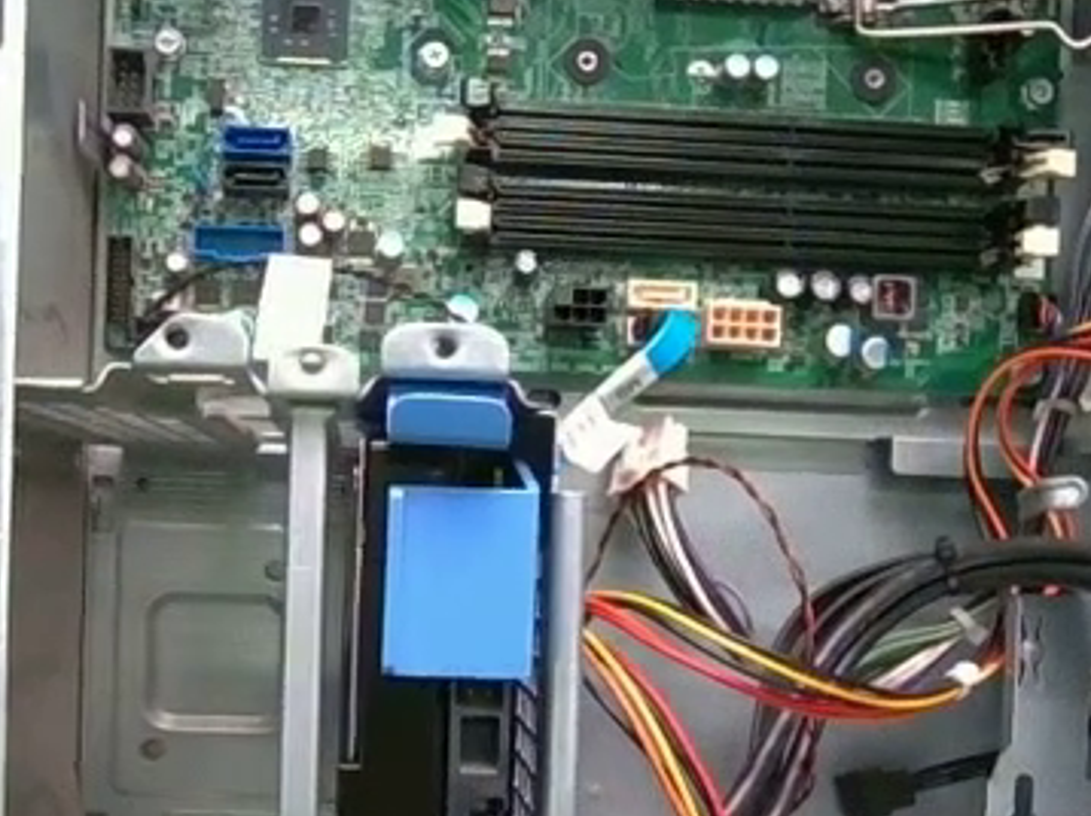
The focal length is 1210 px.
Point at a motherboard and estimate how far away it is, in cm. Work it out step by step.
Position in the image: (504, 53)
Edge pixels: (108, 63), (1055, 94)
Span in pixels = √((1055 − 108)² + (94 − 63)²) = 948 px
True span ≈ 24.2 cm
Depth = focal length × true span ÷ span in pixels = 1210 × 24.2 ÷ 948 = 30.9 cm
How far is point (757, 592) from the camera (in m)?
0.322
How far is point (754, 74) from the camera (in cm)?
30.2
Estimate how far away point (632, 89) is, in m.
0.307
